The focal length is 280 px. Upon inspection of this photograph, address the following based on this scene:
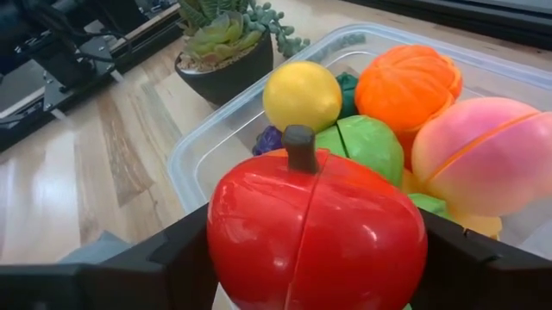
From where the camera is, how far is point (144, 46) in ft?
1.531

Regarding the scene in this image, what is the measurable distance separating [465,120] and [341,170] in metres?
0.079

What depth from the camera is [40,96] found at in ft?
1.547

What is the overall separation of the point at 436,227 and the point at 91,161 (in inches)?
14.71

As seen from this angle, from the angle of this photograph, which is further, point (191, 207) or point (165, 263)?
point (191, 207)

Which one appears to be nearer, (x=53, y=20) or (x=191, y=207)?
(x=191, y=207)

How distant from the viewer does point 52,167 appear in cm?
35.7

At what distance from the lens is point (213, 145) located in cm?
18.6

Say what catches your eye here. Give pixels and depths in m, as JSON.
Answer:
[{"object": "stem", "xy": [300, 147], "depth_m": 0.065}, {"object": "red apple", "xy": [315, 228], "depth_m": 0.057}, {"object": "yellow lemon", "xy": [301, 95], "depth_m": 0.148}]

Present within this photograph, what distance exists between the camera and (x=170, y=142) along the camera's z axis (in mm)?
306

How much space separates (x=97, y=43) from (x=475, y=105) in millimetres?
595

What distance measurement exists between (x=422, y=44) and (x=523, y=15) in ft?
0.446

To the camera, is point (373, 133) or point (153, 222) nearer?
point (373, 133)

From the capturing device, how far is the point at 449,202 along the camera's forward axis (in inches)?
4.61

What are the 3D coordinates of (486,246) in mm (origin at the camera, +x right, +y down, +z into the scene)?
(48, 21, 63)

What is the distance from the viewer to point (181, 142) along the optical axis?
0.185m

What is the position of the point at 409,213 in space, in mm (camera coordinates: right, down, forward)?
(30, 13, 64)

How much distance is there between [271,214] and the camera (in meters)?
0.060
